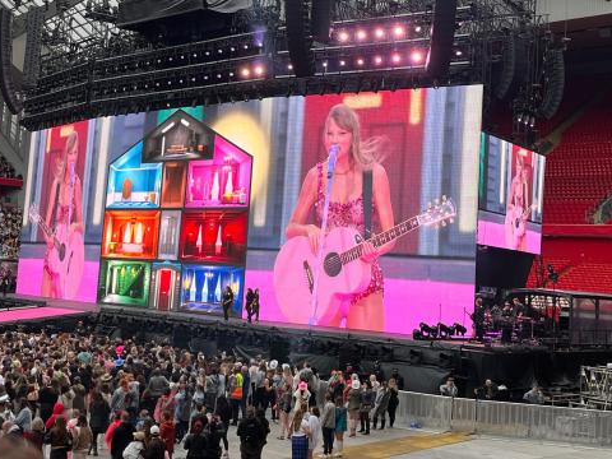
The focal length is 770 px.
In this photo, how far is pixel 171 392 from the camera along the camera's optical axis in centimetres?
1521

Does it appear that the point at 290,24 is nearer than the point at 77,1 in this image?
Yes

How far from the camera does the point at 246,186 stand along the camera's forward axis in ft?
107

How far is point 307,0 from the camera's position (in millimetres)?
23179

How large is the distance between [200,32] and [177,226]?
8718mm

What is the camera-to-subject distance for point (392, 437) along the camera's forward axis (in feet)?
58.5

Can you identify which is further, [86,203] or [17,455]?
[86,203]

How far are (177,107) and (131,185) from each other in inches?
181

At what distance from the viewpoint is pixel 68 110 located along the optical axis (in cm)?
4069

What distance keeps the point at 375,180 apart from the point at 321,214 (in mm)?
2569

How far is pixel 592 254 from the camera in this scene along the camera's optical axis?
39787mm

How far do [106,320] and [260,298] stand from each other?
21.6ft

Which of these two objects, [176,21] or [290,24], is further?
[176,21]

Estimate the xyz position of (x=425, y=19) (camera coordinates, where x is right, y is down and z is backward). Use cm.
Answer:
(402, -708, -2618)

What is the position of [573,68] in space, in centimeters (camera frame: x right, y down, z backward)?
(1589, -960, -4632)

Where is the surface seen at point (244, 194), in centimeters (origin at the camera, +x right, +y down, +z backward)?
(-262, -149, -3267)

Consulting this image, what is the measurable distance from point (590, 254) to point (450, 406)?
23.9 meters

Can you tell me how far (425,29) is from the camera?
2721 cm

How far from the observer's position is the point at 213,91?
3357 cm

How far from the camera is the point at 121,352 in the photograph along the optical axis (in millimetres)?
21760

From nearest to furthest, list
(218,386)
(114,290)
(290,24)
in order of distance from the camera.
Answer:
1. (218,386)
2. (290,24)
3. (114,290)

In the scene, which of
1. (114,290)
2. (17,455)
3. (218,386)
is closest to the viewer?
(17,455)

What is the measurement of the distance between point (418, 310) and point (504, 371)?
17.9 feet
